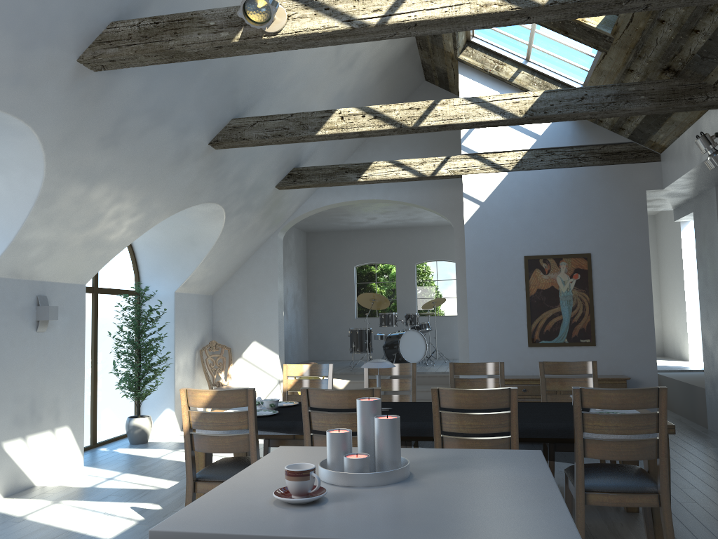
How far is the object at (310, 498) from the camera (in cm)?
175.8
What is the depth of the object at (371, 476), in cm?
203.2
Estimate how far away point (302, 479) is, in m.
1.710
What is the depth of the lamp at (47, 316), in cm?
562.6
